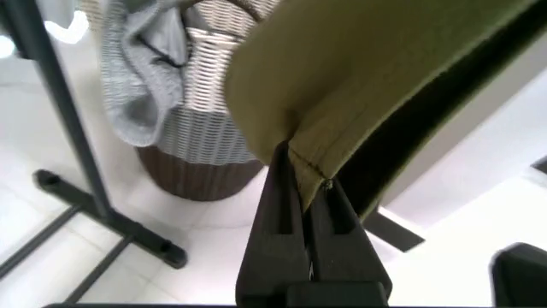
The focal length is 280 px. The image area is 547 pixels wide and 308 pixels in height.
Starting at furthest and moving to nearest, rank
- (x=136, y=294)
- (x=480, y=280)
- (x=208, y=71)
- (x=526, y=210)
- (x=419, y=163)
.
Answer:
(x=526, y=210) → (x=480, y=280) → (x=419, y=163) → (x=136, y=294) → (x=208, y=71)

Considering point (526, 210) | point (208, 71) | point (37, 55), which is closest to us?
point (37, 55)

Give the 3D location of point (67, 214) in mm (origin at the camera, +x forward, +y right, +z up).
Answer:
(615, -462, -132)

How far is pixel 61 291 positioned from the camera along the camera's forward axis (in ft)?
1.744

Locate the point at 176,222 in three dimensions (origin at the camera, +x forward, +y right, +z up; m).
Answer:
(0.677, -0.237, -0.165)

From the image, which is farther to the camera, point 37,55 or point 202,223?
point 202,223

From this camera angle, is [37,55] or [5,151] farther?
[5,151]

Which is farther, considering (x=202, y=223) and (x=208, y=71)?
(x=202, y=223)

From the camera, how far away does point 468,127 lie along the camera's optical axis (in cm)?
52.4

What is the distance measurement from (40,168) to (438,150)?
897 millimetres

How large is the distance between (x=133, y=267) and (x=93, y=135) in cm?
39.8

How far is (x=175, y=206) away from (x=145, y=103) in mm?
381

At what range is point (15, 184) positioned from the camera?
24.99 inches

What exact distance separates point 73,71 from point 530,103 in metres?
1.170

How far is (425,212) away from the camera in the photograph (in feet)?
2.214

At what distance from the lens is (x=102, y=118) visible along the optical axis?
81.2 centimetres

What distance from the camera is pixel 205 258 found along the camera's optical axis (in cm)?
64.1

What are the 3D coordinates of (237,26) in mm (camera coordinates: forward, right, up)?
(686, -91, 317)

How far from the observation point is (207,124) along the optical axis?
0.512 m

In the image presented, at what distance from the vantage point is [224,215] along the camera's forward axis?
721 millimetres

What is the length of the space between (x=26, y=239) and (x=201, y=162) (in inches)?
15.54

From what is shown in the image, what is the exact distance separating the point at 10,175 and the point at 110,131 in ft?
0.791

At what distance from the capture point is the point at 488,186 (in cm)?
55.7
